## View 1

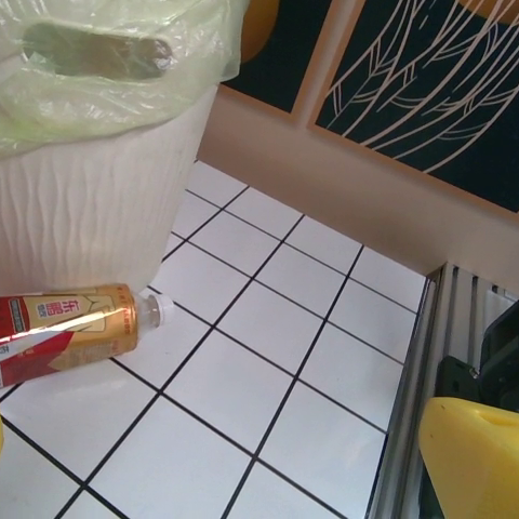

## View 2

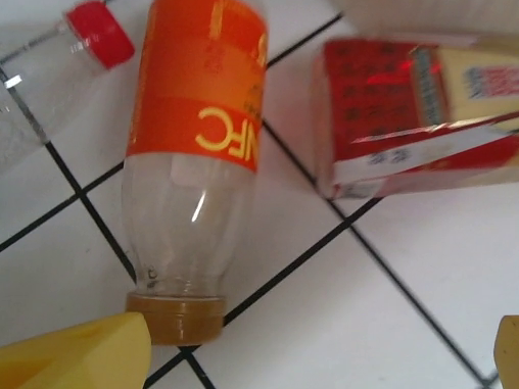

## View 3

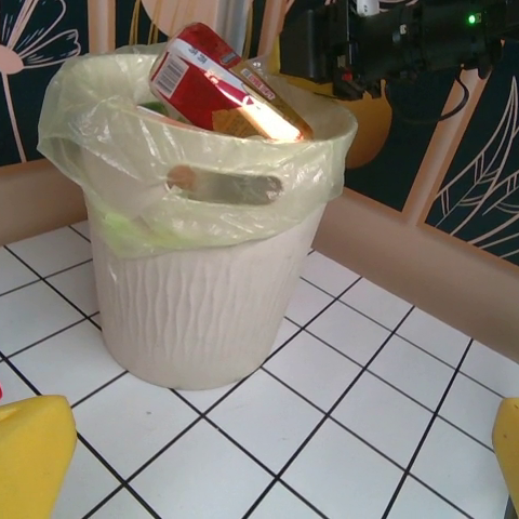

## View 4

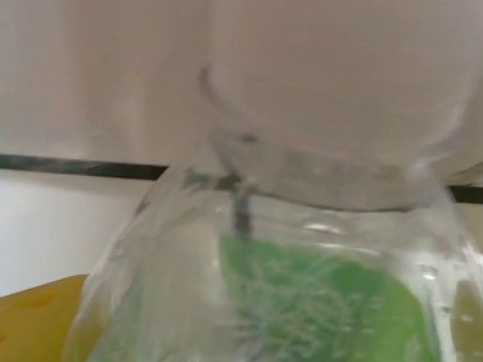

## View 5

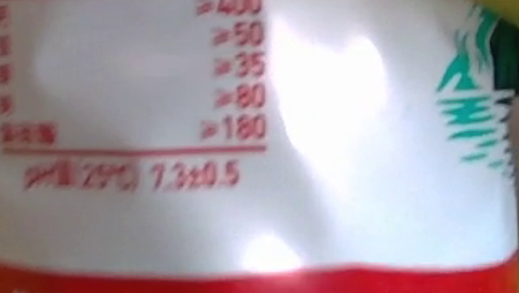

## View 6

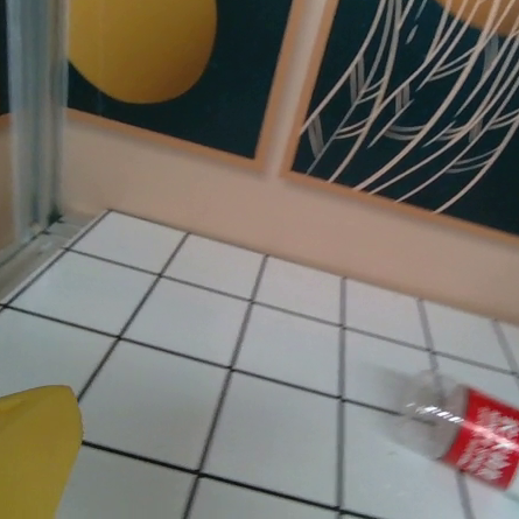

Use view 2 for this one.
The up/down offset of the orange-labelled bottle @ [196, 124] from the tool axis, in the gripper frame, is 2.3 cm up.
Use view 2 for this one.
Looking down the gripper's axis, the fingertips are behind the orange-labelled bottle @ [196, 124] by 8.7 cm.
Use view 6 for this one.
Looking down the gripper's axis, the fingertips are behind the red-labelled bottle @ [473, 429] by 17.3 cm.
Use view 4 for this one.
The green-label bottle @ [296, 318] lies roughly 1.3 cm from the fingertips.
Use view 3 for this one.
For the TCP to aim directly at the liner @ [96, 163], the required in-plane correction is 13.2 cm left and 0.1 cm up.
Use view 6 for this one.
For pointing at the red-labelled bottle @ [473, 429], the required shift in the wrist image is down.
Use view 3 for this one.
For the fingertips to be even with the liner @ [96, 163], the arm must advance 23.3 cm.
